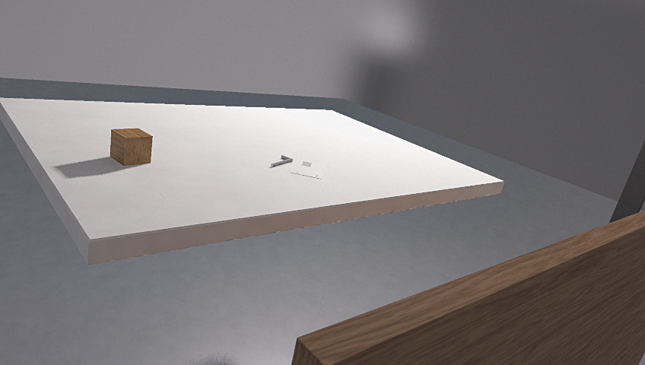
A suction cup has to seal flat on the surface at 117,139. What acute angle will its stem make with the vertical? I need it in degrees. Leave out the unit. 90
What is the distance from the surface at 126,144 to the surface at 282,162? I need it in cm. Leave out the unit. 26
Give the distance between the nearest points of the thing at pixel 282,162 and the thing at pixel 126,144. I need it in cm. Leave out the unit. 20
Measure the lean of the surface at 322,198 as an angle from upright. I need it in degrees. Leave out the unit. 90
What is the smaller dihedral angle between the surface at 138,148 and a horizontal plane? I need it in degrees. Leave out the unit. 90
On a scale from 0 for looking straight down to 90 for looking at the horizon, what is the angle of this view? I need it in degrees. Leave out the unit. 71
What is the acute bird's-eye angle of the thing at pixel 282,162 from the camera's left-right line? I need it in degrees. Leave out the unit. 60
